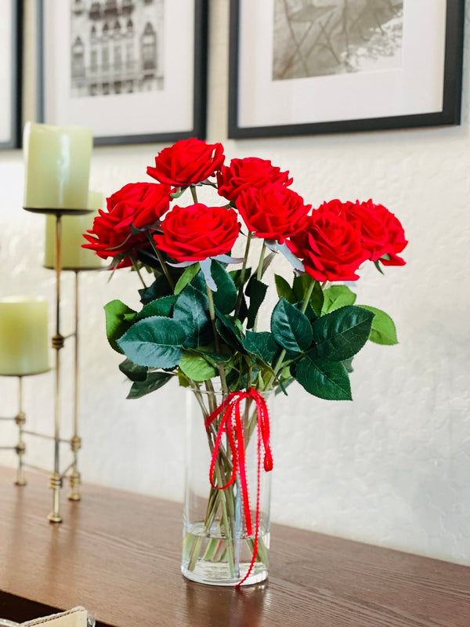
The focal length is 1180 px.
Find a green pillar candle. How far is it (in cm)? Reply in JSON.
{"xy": [56, 166], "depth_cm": 160.7}
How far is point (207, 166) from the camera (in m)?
1.313
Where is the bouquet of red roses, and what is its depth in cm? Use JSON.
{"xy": [228, 320], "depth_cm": 132.4}
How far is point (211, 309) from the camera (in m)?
1.333
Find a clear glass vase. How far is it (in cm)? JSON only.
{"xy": [233, 505], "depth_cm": 138.9}
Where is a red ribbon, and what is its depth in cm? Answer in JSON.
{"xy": [239, 452], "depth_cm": 135.4}
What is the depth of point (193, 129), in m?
1.733
